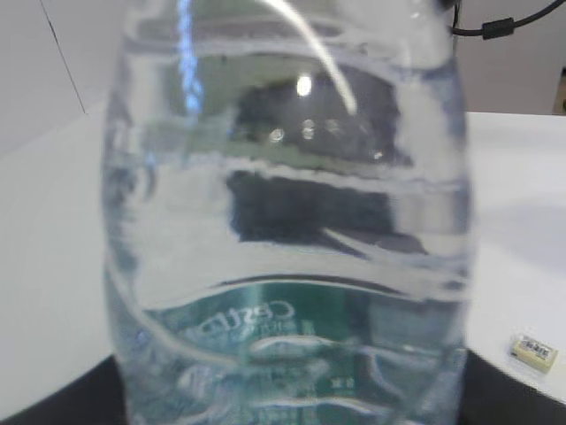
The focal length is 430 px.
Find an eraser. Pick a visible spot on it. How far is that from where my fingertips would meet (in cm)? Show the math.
Where the fingertips would meet: at (291, 312), depth ~ 12.0 cm
Eraser: at (532, 351), depth ~ 39.2 cm
Forward = object depth - fingertip depth = 39.2 - 12.0 = 27.2 cm
Right of the fingertips ~ 22.0 cm
Down from the fingertips ~ 10.6 cm
Distance = sqrt(forward**2 + right**2 + down**2) = sqrt(27.2**2 + 22.0**2 + 10.6**2) = 36.6 cm
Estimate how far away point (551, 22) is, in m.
1.694
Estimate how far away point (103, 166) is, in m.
0.806
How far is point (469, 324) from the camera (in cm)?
43.8
